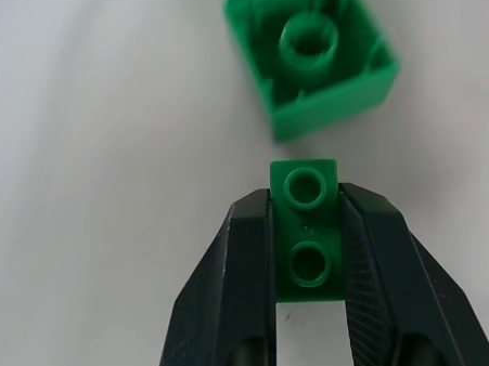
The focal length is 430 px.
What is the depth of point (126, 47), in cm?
13.2
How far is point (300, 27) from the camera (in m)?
0.106
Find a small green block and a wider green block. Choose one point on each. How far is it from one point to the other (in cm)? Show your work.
Small green block: pixel (307, 219), depth ≈ 9.5 cm
Wider green block: pixel (307, 48), depth ≈ 11.2 cm
Offset in the image plane ≈ 4.2 cm
Depth offset = 11.2 − 9.5 = 1.7 cm
Straight-line distance = √(offset in the image plane² + depth offset²) = √(4.2² + 1.7²) = 4.5 cm
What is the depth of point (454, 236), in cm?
11.0
